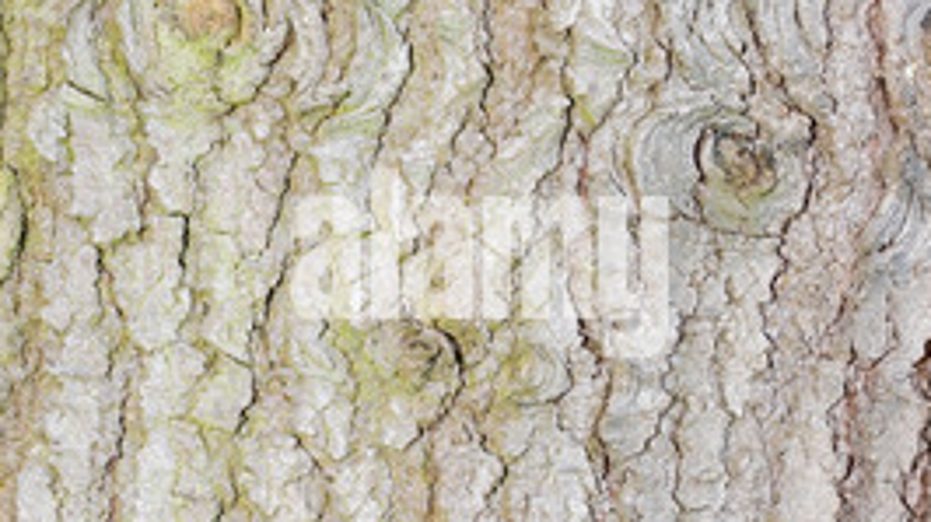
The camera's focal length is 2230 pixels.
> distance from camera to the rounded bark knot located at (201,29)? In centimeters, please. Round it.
102 centimeters
